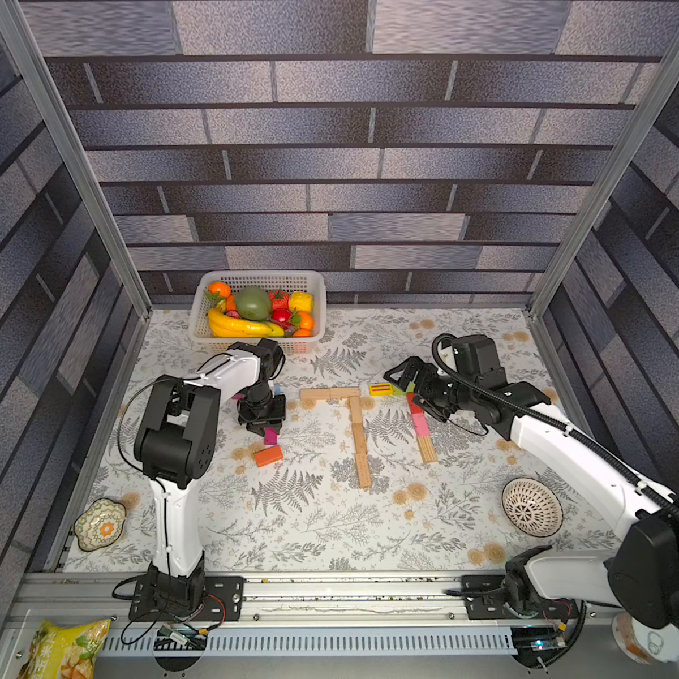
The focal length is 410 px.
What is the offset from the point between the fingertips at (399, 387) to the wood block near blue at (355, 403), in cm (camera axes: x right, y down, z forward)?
-7.4, 5.9, 18.4
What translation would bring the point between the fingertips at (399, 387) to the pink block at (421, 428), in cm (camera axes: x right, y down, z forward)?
7.9, 11.1, 14.0
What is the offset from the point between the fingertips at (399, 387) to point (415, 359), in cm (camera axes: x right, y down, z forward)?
1.1, -6.2, -8.8
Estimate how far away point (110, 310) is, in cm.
109.7
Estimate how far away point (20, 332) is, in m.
0.757
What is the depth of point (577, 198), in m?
1.006
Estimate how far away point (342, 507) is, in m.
0.865
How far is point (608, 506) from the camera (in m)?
0.461
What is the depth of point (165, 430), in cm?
56.4
